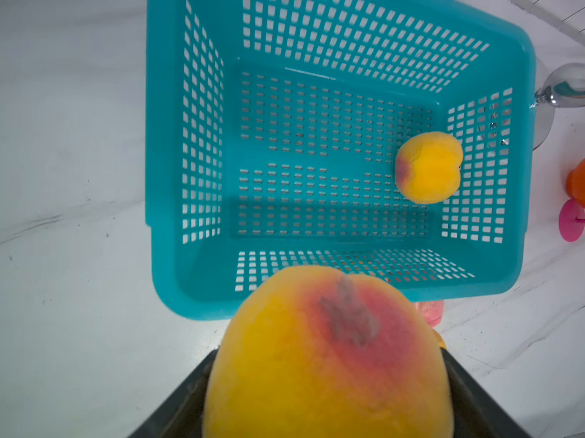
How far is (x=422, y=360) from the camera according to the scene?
6.3cm

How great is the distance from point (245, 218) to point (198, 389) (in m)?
0.213

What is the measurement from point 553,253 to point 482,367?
0.234m

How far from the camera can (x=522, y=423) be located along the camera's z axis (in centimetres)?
39.1

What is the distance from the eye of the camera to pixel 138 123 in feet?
0.862

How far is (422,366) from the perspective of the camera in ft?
0.202

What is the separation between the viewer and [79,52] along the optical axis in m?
0.252

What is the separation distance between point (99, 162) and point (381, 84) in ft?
1.034

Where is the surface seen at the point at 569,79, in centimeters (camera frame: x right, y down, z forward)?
(34.7, -16.5, 26.6)

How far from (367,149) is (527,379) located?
48.5cm

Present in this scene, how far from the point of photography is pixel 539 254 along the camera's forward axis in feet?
1.243

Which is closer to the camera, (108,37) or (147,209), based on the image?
(147,209)

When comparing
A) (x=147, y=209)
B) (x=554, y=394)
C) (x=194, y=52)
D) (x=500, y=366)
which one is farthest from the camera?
(x=554, y=394)

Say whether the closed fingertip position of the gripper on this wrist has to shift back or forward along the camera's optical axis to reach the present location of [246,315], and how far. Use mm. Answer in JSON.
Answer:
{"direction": "back", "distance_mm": 22}

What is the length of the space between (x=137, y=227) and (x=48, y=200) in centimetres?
7.2

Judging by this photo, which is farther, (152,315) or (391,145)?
(391,145)

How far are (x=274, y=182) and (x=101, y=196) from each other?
165mm

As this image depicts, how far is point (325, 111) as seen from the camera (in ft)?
0.964

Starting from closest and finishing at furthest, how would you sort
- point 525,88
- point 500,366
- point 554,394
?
point 525,88, point 500,366, point 554,394

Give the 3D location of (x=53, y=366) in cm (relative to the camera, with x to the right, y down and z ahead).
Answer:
(-22.2, 13.0, 26.3)

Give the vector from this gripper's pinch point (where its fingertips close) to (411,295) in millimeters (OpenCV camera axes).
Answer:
(97, 15, 120)

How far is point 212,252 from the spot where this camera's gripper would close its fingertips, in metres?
0.170

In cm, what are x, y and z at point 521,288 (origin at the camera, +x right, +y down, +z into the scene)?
(39.2, 11.1, 37.4)

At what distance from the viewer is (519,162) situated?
236 millimetres

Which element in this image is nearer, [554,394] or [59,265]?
[59,265]

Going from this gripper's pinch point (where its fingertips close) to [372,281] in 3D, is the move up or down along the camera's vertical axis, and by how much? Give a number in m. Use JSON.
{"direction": "up", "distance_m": 0.031}

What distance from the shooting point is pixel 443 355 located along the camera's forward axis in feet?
0.258
